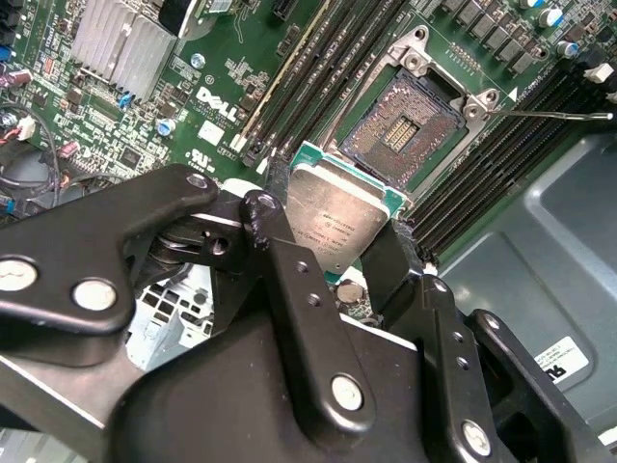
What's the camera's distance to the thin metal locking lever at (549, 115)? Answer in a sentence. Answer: In camera coordinates, the thin metal locking lever at (549, 115) has a depth of 19.7 cm.
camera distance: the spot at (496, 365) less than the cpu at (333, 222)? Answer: yep
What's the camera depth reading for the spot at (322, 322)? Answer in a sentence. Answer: In this image, the depth of the spot at (322, 322) is roughly 7.5 cm.
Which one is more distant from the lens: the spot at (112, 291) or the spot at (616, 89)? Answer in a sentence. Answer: Comparing the spot at (112, 291) with the spot at (616, 89), the object at greater depth is the spot at (616, 89).
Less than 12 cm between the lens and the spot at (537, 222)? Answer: nope
